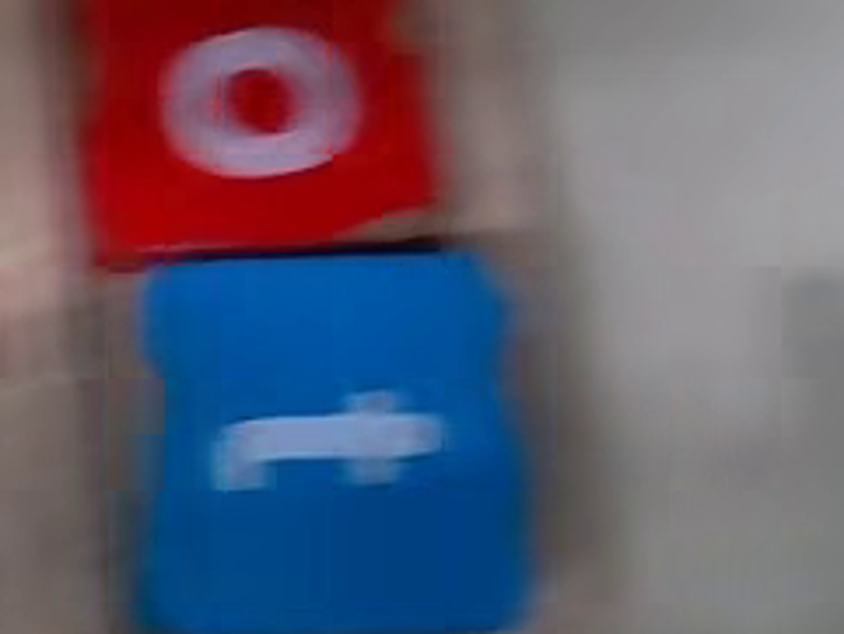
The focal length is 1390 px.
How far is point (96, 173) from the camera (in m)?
0.135
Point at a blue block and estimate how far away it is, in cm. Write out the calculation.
Location: (337, 446)
Edge pixels: (152, 456), (520, 440)
Size in the image = sqrt((520 - 152)^2 + (456 - 440)^2) = 368 px
Real size ≈ 3.3 cm
Depth = focal length * real size / size in the image = 1390 * 3.3 / 368 = 12.5 cm
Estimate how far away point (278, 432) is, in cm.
12.2
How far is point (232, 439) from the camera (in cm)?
12.2
